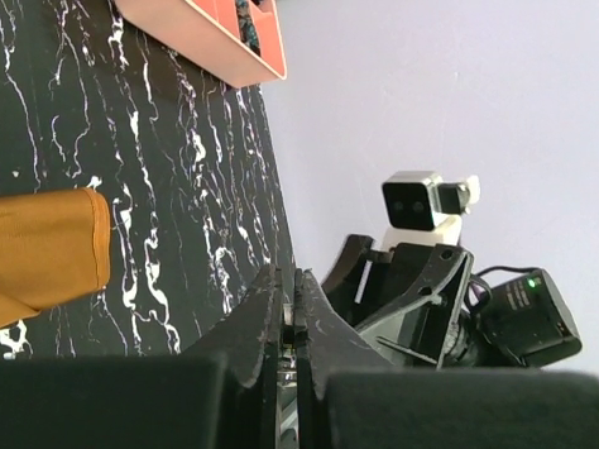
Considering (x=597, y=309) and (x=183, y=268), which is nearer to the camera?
(x=183, y=268)

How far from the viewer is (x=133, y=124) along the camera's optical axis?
1.686ft

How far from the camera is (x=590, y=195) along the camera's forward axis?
0.754 metres

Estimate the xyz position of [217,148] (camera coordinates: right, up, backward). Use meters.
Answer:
(-0.113, 0.105, -0.681)

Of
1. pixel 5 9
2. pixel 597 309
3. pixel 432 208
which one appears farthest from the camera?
pixel 597 309

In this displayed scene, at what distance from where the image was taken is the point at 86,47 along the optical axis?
470 millimetres

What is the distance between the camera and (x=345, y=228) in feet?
2.902

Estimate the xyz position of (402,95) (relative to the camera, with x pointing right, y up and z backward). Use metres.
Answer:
(0.178, 0.223, -0.849)

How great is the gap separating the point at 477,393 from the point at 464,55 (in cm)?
87.4

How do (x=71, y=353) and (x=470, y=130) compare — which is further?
(x=470, y=130)

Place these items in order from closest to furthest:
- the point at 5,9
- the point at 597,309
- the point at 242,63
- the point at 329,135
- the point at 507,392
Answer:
the point at 507,392, the point at 5,9, the point at 242,63, the point at 597,309, the point at 329,135

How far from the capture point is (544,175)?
0.777 meters

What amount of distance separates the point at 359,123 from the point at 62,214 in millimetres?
605

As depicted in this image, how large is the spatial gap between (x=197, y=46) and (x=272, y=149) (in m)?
0.289

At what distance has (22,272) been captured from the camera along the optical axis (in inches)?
13.30

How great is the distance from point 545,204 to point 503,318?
1.574ft

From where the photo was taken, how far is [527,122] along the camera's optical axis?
2.572ft

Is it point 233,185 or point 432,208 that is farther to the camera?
point 233,185

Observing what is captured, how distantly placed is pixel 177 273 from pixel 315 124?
461mm

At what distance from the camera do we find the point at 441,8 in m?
0.824

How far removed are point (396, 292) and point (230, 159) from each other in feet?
1.394

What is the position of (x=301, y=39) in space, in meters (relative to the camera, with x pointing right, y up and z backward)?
(0.004, 0.343, -0.907)

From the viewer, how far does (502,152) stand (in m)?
0.797
